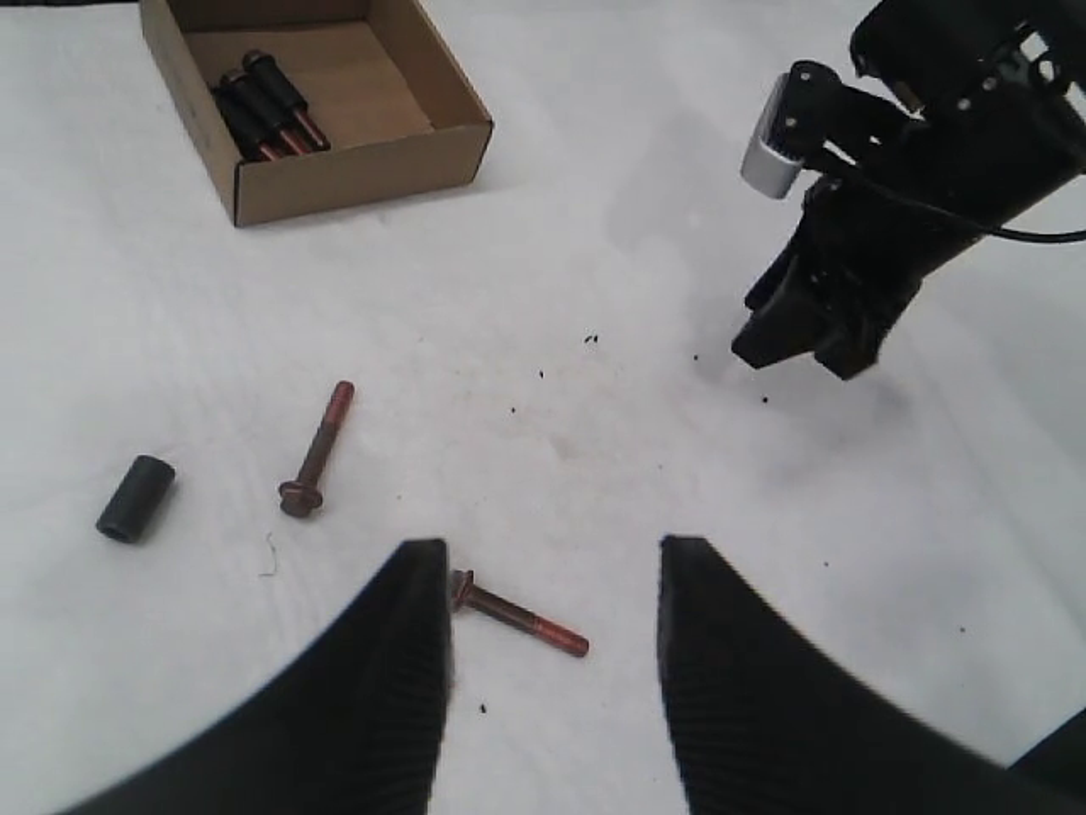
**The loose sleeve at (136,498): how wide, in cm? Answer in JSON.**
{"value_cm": 1.8}

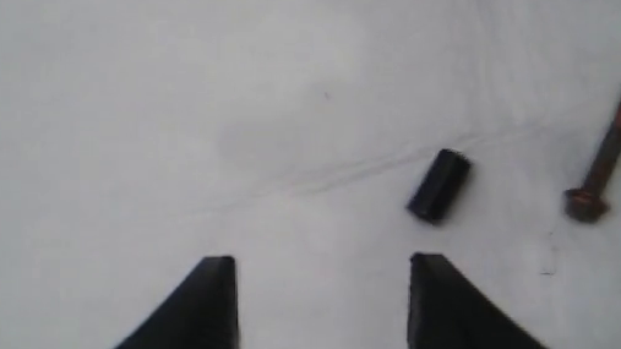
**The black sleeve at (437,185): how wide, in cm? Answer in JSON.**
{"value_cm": 1.7}

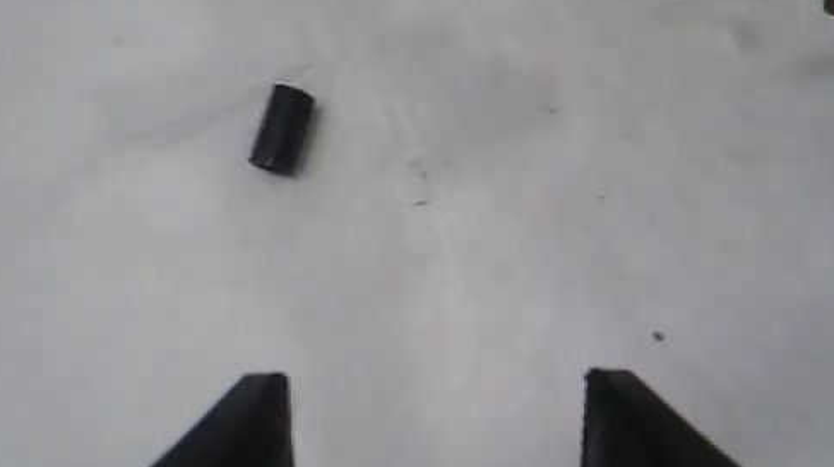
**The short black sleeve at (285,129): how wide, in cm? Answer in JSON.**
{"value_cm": 2.0}

